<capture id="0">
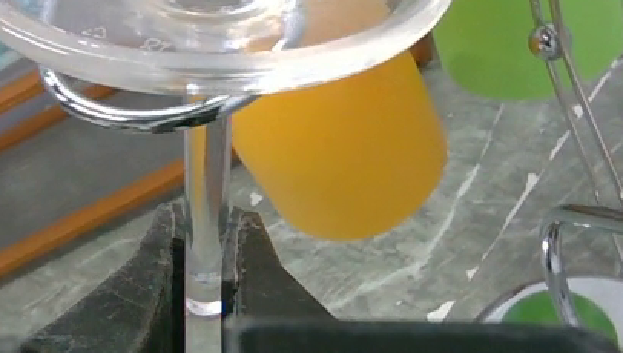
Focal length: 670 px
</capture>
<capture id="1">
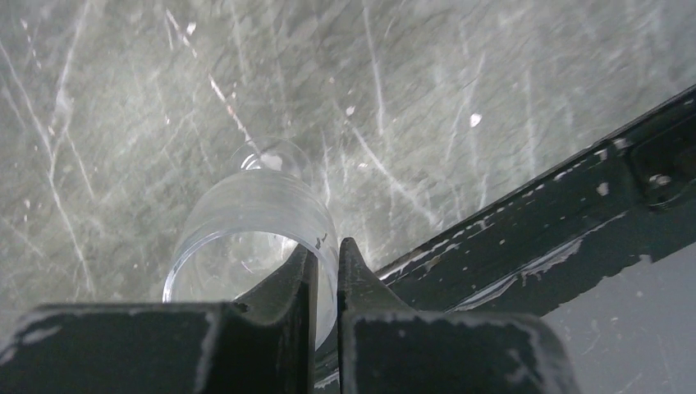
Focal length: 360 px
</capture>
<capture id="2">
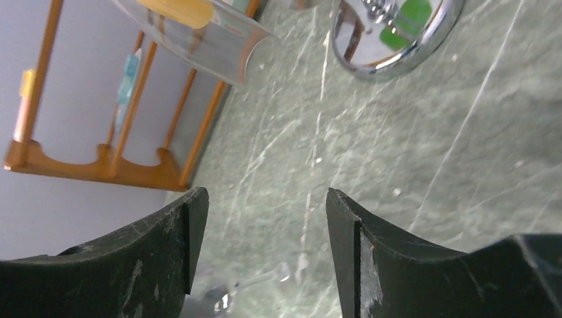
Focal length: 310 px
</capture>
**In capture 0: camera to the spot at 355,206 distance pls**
about 0.26 metres

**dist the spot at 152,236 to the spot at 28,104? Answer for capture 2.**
about 0.51 metres

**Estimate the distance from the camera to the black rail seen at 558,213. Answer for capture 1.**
about 0.32 metres

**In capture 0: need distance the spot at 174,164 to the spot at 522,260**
about 0.28 metres

